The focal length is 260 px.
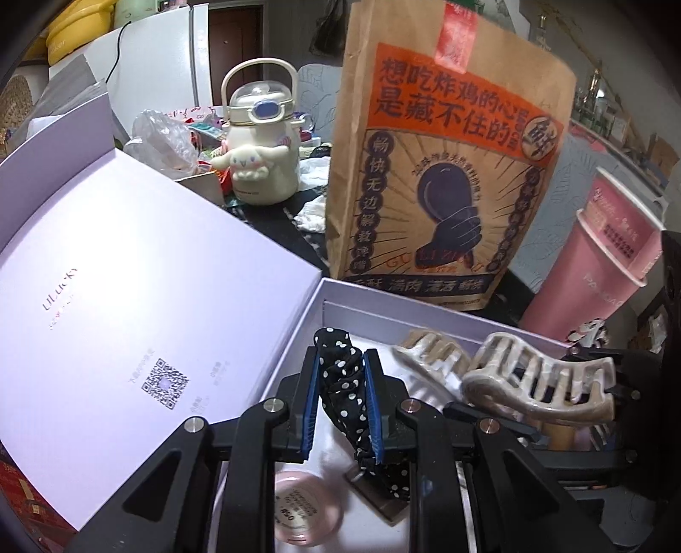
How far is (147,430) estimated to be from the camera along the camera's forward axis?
82mm

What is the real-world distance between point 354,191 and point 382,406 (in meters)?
0.109

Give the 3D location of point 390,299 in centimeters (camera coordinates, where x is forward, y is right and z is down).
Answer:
(17.1, 3.4, 0.7)

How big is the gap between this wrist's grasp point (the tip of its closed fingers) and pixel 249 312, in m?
0.054

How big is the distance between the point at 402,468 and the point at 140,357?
0.136 metres

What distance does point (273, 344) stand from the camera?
0.443ft

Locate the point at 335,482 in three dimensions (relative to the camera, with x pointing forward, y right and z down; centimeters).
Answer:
(13.4, -0.3, 12.5)

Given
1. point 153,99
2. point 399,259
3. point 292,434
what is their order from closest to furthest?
point 292,434 < point 399,259 < point 153,99

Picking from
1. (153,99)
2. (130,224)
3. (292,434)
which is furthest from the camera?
(153,99)

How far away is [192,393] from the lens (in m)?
0.102

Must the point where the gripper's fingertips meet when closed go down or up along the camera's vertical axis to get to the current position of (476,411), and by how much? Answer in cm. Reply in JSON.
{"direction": "down", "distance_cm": 2.0}

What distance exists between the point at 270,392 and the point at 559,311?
0.733 ft

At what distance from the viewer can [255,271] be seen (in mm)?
151

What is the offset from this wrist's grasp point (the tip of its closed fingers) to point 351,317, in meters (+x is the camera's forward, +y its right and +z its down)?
(0.064, 0.009, -0.012)

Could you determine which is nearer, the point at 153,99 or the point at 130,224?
the point at 130,224

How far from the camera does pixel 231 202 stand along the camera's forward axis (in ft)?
1.096

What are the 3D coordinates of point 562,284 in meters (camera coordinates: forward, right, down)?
(0.153, 0.178, -0.003)

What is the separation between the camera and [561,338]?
0.163 meters

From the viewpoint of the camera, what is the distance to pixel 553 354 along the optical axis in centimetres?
15.1

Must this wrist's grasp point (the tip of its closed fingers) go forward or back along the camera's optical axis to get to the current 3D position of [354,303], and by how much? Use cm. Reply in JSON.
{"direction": "forward", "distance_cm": 5.3}

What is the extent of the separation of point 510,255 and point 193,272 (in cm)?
23.3

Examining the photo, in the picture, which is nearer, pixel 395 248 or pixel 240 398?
pixel 240 398

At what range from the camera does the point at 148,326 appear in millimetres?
105

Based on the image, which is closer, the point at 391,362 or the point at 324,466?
the point at 324,466

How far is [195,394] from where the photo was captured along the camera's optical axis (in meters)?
0.103

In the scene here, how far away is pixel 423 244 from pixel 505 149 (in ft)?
0.286

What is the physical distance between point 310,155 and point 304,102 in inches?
12.39
